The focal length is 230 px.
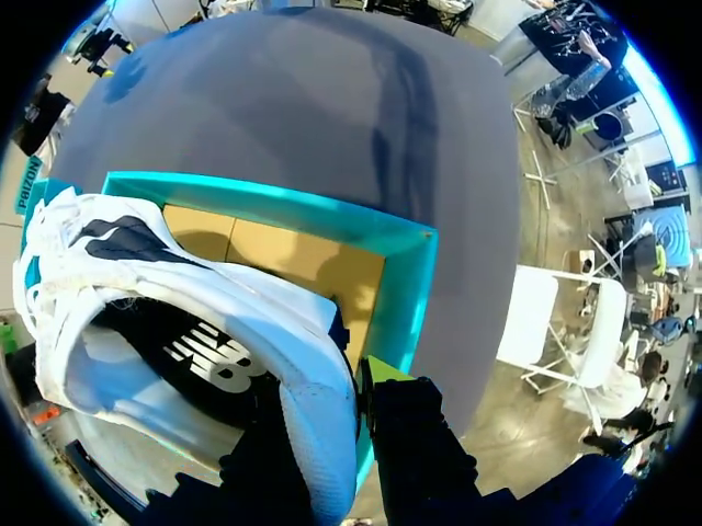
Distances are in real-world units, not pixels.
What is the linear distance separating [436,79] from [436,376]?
551mm

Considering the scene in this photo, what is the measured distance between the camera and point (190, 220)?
28.0 cm

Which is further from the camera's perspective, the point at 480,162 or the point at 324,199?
the point at 480,162

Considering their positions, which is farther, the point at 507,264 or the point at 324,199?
the point at 507,264

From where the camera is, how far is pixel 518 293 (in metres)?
0.712

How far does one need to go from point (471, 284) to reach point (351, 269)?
0.186 meters

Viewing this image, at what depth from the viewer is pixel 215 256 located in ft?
0.930

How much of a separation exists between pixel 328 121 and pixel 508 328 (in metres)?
0.872

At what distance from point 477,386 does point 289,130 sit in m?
0.522

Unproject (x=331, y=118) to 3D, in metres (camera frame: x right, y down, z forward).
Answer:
(-0.027, -0.233, 0.307)

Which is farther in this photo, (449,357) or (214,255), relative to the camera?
(449,357)

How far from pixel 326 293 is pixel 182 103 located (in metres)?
0.478

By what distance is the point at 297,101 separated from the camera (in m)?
0.303

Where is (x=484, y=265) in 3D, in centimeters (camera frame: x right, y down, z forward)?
(21.3, -0.4, 32.2)

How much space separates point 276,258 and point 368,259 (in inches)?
4.68

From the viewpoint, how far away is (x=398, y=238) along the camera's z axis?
0.200m

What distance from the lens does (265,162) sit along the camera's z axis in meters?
0.298

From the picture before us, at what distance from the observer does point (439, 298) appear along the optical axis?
0.315 metres

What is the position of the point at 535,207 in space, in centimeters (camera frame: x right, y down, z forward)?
(131.2, -42.7, 119.9)

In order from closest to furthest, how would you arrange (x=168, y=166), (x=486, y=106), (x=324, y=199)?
(x=324, y=199), (x=168, y=166), (x=486, y=106)

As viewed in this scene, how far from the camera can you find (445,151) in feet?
1.056

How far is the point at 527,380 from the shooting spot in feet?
3.846

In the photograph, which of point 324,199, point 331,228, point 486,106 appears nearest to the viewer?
point 324,199
